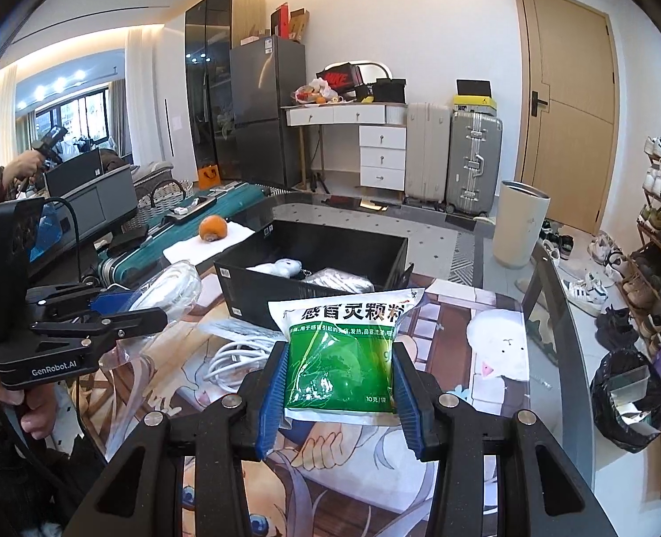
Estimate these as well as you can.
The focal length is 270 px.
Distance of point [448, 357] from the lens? Depth: 23.8 centimeters.
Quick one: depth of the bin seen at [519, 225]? Estimated at 32.6 centimeters.
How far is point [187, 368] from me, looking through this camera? Close to 23.6 centimeters.
